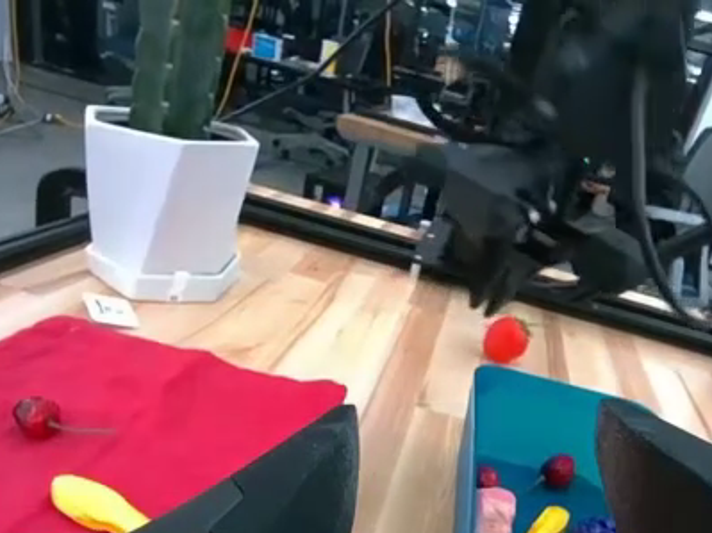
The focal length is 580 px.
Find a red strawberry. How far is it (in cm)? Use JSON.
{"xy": [509, 336], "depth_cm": 54.3}
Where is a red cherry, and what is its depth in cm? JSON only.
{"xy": [489, 478], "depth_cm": 35.9}
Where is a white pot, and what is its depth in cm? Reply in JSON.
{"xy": [168, 184], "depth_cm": 45.3}
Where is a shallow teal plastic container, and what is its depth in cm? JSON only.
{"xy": [532, 412], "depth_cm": 40.3}
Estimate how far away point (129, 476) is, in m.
0.313
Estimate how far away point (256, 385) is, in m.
0.415
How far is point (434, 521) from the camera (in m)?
0.347
